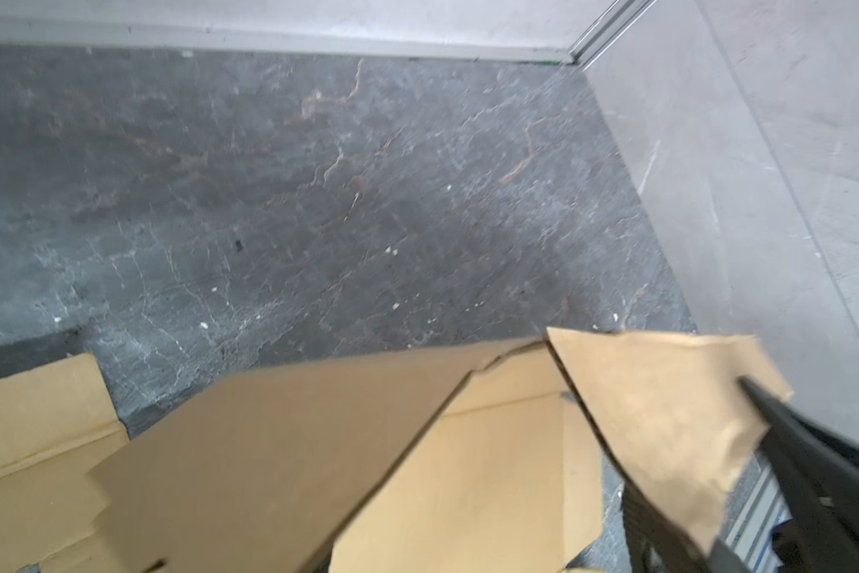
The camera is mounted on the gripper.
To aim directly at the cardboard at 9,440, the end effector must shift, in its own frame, down.
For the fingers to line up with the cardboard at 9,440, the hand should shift 27.3 cm to the left.
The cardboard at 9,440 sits 23.3 cm from the camera.
